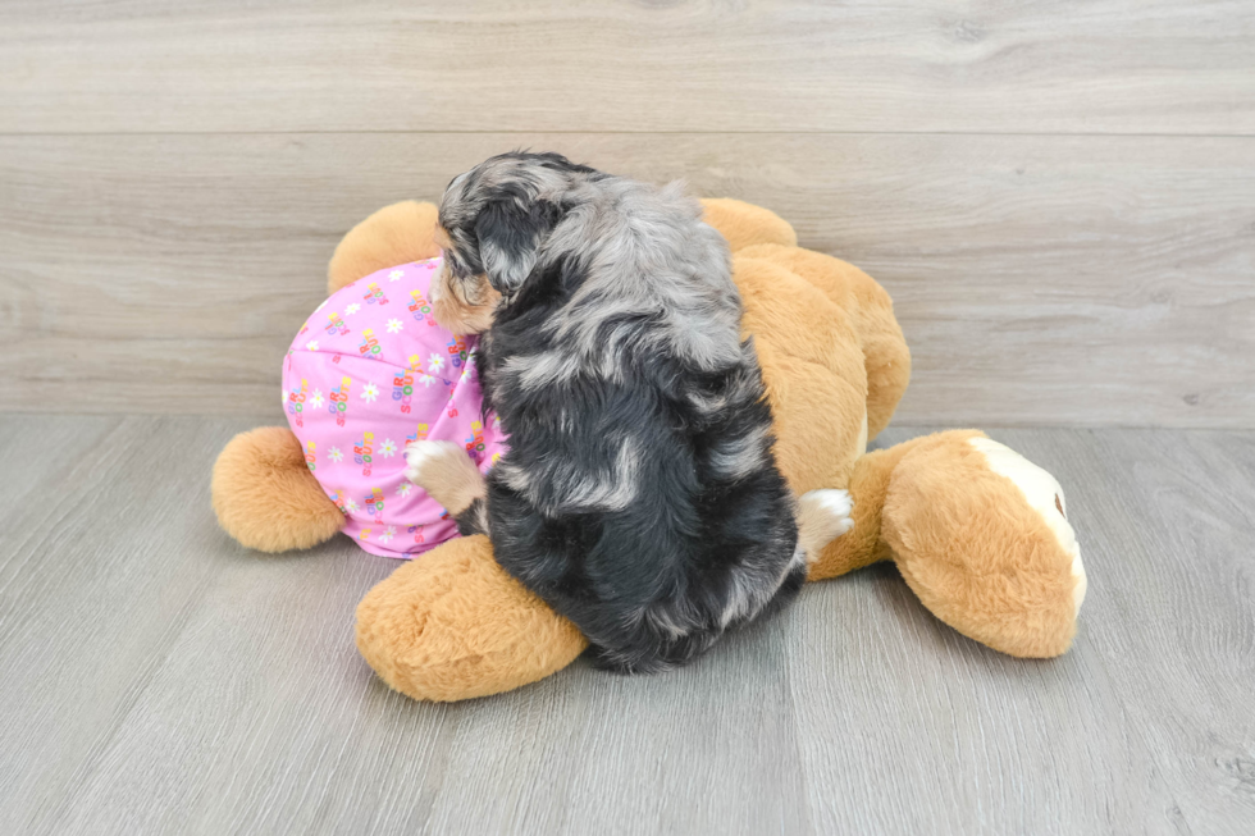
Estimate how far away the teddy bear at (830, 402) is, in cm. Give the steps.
Opposite edges: (221, 528), (1041, 467)
Real span ≈ 37.5 cm
Span in the image = √((1041 - 221)² + (528 - 467)²) = 822 px
Focal length ≈ 1500 px
Distance from the camera = focal length · real span / span in the image = 1500 · 37.5 / 822 = 68.4 cm
